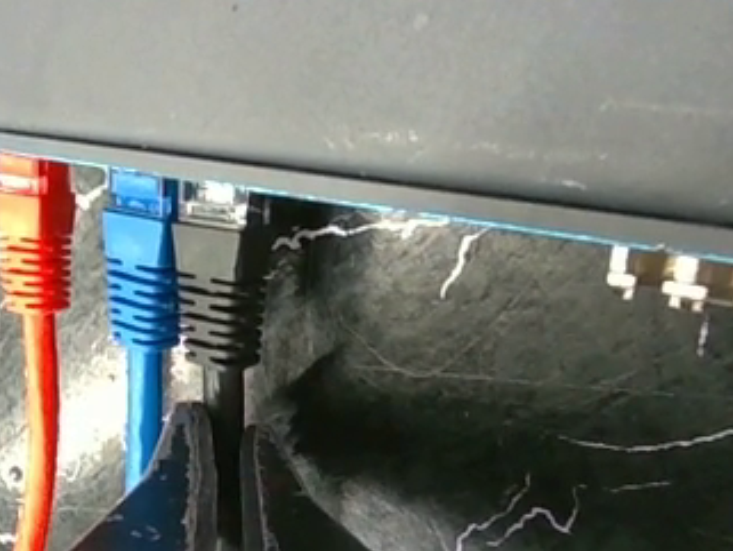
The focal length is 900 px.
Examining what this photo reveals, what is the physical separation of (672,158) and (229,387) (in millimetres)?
79

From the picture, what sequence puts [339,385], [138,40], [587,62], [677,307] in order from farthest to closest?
[339,385] > [677,307] > [138,40] > [587,62]

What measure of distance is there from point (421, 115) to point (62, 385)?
4.82 inches

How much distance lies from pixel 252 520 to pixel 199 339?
0.131 ft

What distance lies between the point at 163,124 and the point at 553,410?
6.7 cm

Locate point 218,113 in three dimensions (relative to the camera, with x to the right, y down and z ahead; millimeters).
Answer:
(-16, -17, 95)

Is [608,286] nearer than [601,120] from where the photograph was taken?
No

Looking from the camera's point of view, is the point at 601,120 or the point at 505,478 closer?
the point at 601,120

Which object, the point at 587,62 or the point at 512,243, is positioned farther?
the point at 512,243

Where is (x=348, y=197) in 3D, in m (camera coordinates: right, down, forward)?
(-0.002, -0.008, 0.090)

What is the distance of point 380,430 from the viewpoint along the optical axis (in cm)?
14.3

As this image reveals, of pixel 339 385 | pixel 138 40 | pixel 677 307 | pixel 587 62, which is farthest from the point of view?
pixel 339 385

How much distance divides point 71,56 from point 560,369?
3.02 inches

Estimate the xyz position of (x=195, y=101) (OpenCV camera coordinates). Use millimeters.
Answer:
(-19, -19, 97)

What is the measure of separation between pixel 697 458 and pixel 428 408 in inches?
1.49

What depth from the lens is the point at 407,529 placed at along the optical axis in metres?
0.143

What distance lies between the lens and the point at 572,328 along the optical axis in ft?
0.413

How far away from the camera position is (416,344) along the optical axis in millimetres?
138

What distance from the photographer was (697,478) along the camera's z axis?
12.1 centimetres

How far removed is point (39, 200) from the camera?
145mm

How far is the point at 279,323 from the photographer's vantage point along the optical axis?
15.0 centimetres

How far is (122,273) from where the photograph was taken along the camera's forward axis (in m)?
0.137

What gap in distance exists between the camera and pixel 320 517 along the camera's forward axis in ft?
0.321
